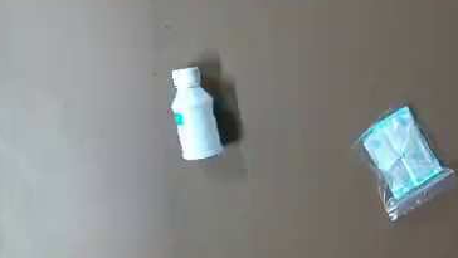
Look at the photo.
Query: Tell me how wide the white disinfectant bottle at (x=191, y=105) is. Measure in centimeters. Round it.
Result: Roughly 4 cm.
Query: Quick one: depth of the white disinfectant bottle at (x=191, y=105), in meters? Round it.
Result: Roughly 0.53 m.
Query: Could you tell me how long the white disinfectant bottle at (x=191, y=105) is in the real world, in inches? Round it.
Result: Roughly 4 in.
